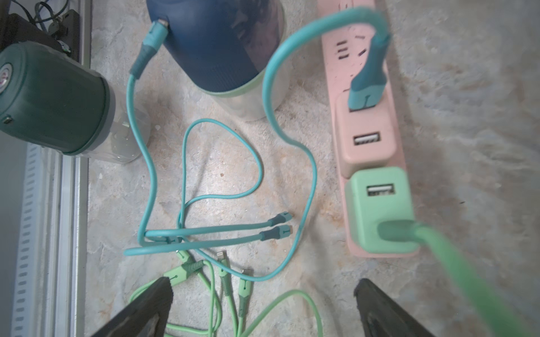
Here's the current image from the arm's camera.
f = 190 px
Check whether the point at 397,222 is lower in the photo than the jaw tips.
no

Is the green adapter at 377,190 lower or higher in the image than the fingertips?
higher

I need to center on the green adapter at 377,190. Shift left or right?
right

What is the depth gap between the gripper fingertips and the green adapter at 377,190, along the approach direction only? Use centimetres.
2.5 centimetres

